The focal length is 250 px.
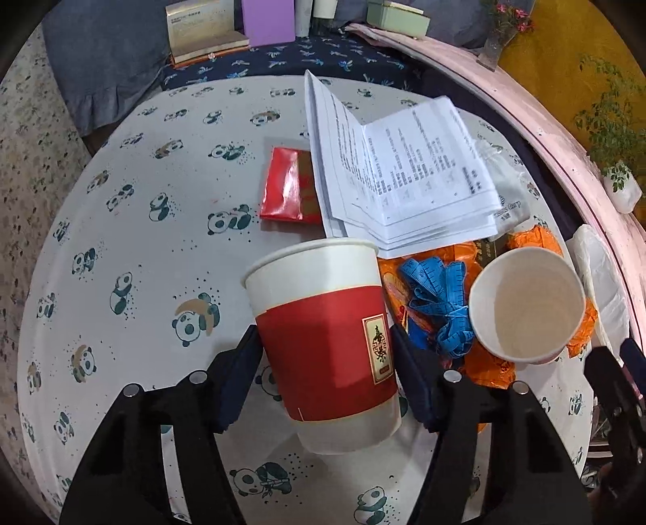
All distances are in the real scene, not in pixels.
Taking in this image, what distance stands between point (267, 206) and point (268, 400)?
0.402ft

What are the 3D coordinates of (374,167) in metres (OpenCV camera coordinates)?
(0.036, -0.069, 0.168)

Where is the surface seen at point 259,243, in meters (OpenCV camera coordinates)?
(-0.046, -0.014, 0.173)

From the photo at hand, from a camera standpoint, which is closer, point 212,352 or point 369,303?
point 369,303

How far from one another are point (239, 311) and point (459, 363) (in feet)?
0.491

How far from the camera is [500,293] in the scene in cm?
11.9

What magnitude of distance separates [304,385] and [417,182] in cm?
13.9

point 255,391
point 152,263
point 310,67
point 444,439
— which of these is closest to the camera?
point 444,439

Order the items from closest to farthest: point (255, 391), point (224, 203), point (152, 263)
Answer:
point (255, 391) → point (152, 263) → point (224, 203)

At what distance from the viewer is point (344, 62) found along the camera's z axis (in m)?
0.459

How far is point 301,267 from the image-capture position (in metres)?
0.094

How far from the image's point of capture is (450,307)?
13.4cm

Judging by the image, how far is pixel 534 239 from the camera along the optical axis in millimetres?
166

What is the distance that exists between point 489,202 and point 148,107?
1.555 ft

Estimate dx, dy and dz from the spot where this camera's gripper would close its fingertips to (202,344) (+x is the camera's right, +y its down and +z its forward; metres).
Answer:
(-0.076, 0.017, 0.006)

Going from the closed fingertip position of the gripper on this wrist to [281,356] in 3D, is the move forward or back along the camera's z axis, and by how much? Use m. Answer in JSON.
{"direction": "back", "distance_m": 0.035}

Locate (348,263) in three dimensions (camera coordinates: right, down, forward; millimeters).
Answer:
(10, 0, 98)

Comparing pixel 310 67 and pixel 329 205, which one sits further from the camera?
pixel 310 67

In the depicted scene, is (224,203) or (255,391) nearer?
(255,391)

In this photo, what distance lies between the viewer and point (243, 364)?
87 millimetres

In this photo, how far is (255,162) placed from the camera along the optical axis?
0.212m

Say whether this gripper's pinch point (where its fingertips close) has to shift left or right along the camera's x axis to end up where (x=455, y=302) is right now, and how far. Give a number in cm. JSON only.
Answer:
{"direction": "right", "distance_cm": 7.9}

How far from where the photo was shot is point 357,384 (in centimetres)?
8.7

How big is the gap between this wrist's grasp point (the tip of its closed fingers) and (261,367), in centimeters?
4.8

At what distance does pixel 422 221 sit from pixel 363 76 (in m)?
0.592

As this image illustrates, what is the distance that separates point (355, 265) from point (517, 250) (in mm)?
98

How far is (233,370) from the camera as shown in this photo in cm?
7.9
